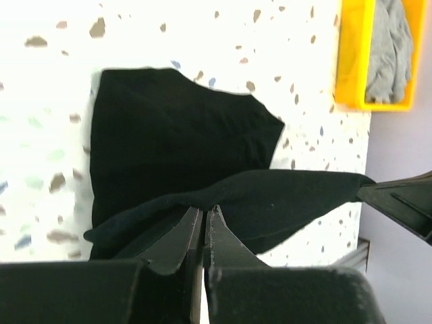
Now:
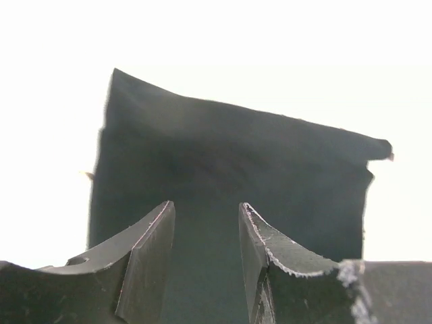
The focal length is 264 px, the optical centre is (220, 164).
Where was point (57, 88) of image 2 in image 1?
[77, 96]
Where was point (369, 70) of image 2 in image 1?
[270, 101]
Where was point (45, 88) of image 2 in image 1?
[70, 95]
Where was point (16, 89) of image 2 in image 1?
[53, 94]
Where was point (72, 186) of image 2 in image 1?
[79, 158]
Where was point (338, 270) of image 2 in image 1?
on the gripper
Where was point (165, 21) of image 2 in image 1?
[145, 62]
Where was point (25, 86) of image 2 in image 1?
[59, 93]
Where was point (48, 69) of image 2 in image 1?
[73, 84]
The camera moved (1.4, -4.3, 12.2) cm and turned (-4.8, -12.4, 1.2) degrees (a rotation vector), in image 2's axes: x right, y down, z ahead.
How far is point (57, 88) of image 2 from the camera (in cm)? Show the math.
In image 1: (77, 96)
Lens distortion: small
With the camera's turn undone = (77, 96) rotated by (4.8, 12.4, -1.2) degrees = (140, 81)
Disparity in x = 140 - 57 = 83 px
Pixels from centre = 140 - 220 = -80 px
Depth = (focal length · move right - pixels from centre · move ahead) / disparity = (264 · 1.4 - (-80) · 12.2) / 83 = (369.6 - (-976)) / 83 = 1345.6 / 83 = 16.2 cm
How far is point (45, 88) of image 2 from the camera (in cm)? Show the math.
In image 1: (70, 95)
Lens distortion: small
With the camera's turn undone = (70, 95) rotated by (4.8, 12.4, -1.2) degrees = (134, 81)
Disparity in x = 134 - 45 = 89 px
Pixels from centre = 134 - 220 = -86 px
Depth = (focal length · move right - pixels from centre · move ahead) / disparity = (264 · 1.4 - (-86) · 12.2) / 89 = (369.6 - (-1049.2)) / 89 = 1418.8 / 89 = 15.9 cm
